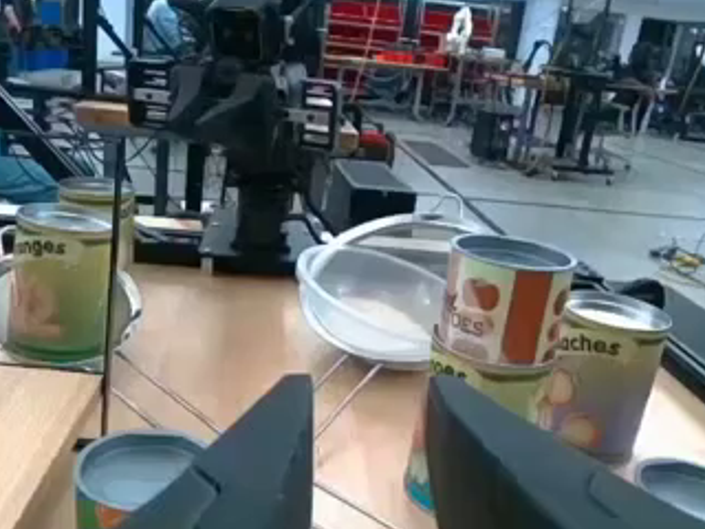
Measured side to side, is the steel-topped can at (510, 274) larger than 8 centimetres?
no

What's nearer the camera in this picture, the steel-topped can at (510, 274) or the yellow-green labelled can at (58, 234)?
the steel-topped can

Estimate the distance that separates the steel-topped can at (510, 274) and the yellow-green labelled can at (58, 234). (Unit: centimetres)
27.6 centimetres

